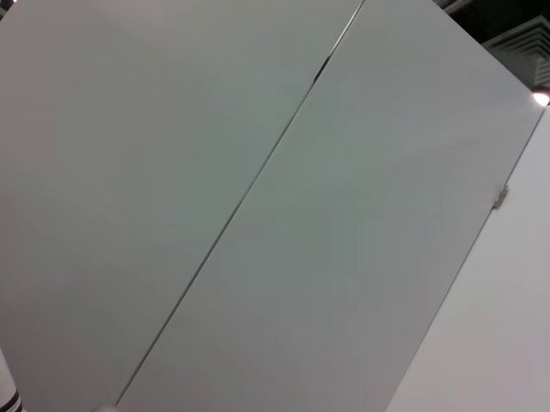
> So how far away from us is the surface at (441, 304) in this picture in centimetres?
about 94.1 cm
> Given the surface at (137, 196) and the surface at (398, 391), return the one closer to the camera.
the surface at (137, 196)
> need distance the surface at (50, 376) to the surface at (398, 391)
Use centimetres.
about 55.9 cm
